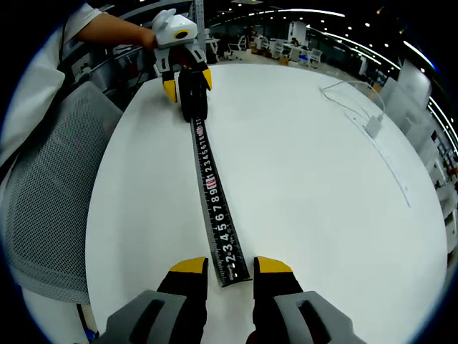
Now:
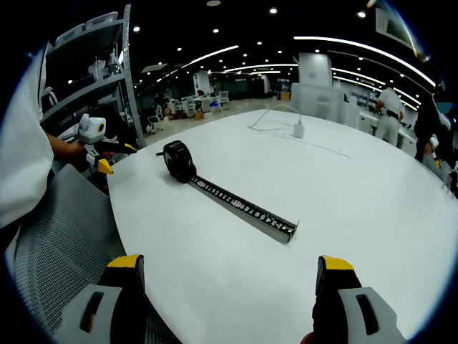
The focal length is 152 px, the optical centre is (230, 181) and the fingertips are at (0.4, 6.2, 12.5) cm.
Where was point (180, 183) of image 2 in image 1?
[184, 120]
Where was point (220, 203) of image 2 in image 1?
[198, 170]
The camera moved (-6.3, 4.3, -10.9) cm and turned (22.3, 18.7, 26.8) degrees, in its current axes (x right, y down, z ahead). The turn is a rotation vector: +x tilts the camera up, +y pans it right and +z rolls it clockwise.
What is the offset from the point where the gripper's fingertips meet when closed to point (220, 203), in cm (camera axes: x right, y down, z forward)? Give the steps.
Same point in image 1: (198, 170)
Lens distortion: small
Without the rotation = (198, 170) rotated by (-22.3, -18.7, -26.8) degrees = (150, 265)
Disparity in x = 150 − 220 = -70 px
Pixels from centre = 150 − 230 = -80 px
Depth = (focal length × move right − pixels from centre × move ahead) ÷ disparity = (152 × (-6.3) − (-80) × (-10.9)) ÷ (-70) = (-957.6 − 872) ÷ (-70) = -1829.6 ÷ (-70) = 26.1 cm
Right of the camera = (x − centre x) × depth ÷ focal length = (220 − 230) × 26.1 ÷ 152 = -1.7 cm
Down from the camera = (y − centre y) × depth ÷ focal length = (203 − 181) × 26.1 ÷ 152 = 3.8 cm
Offset = (right, down, depth) − fingertips = (-1.7, 3.8, 26.1) − (0.4, 6.2, 12.5) = (-2.1, -2.4, 13.6) cm
Between the fingers? no
